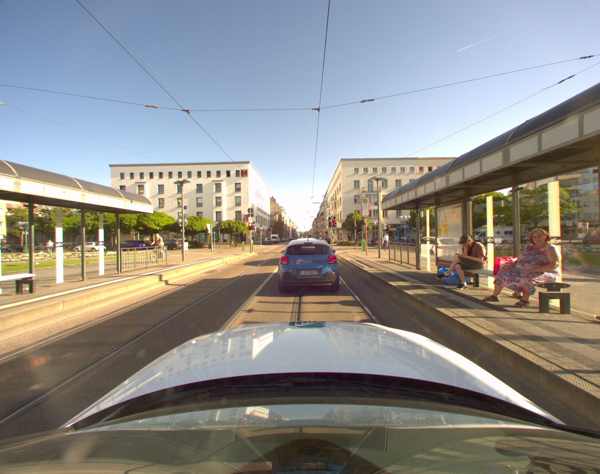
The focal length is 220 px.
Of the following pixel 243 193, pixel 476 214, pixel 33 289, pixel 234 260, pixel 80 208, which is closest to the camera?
pixel 33 289

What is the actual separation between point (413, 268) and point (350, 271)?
2425 mm

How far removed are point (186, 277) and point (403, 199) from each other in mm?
8325

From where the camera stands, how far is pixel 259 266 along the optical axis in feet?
38.6

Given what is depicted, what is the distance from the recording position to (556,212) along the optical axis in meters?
3.80

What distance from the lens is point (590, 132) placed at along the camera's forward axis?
222 centimetres

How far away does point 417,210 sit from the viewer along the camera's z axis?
8413 mm

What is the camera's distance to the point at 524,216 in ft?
187

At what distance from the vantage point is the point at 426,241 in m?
7.78

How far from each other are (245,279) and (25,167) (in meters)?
6.06

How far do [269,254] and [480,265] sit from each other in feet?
59.2

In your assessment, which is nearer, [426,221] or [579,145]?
[579,145]

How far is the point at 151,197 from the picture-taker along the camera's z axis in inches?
1913

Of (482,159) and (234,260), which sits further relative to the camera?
(234,260)

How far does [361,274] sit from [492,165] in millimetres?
5425

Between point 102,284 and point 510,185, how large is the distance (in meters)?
10.1

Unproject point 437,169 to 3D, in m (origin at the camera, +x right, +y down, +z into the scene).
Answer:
(3.01, -1.48, 5.07)

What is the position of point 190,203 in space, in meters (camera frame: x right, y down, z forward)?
(-24.55, -6.79, 48.59)

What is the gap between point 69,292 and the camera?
207 inches

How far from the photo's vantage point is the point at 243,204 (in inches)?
1907

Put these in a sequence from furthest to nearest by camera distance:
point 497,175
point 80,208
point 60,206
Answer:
1. point 80,208
2. point 60,206
3. point 497,175

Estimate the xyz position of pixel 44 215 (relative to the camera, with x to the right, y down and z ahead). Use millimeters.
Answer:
(-64028, -4830, 55387)

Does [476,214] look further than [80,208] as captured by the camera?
Yes
